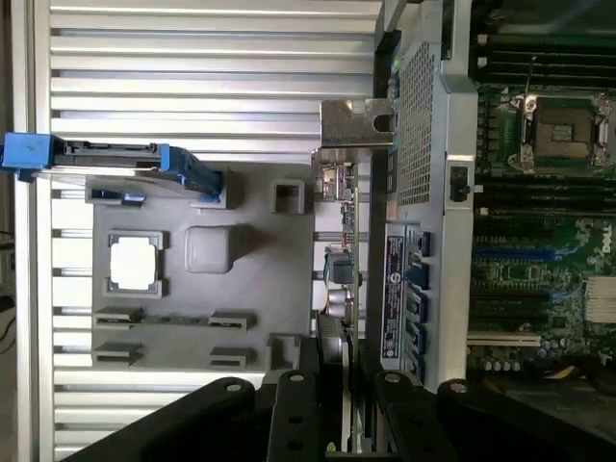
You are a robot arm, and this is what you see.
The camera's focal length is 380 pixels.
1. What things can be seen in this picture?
There is a grey plastic holder with a square silver chip, a part with blue ends, a ribbed metal surface, an open computer case with a green circuit board, and a black gripper.
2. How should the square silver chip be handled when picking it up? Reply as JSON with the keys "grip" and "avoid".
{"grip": "hold it gently by its outer edges", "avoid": "touching the contacts on its underside or squeezing hard"}
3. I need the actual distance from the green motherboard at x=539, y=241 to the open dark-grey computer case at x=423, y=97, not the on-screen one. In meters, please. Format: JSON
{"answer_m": 0.205}
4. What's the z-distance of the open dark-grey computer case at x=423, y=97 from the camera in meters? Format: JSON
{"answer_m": 0.252}
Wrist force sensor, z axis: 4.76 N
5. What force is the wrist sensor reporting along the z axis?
The wrist sensor reports a force of 4.76 N along the z axis.
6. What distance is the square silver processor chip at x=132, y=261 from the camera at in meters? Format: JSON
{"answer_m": 0.362}
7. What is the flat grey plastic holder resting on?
It is resting on a surface made of ribbed silver metal profiles.
